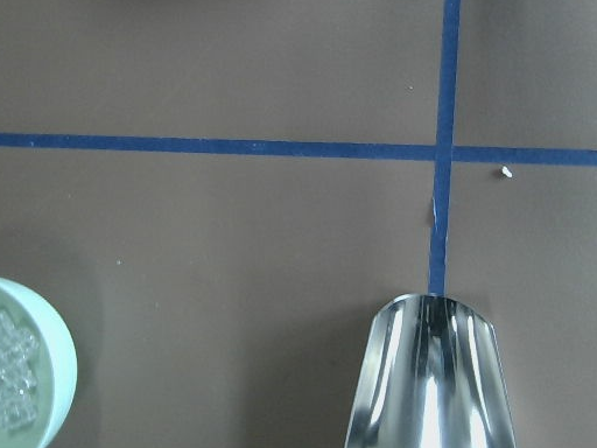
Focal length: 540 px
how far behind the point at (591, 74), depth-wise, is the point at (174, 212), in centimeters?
5.5

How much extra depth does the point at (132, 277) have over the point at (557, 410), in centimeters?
5.5

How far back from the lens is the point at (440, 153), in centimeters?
33.7

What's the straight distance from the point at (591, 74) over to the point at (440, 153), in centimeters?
10.2

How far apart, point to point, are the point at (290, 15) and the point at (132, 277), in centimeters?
20.8

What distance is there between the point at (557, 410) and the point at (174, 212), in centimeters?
27.5

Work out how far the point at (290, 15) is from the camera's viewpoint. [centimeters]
35.6

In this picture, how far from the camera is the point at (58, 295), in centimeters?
39.1

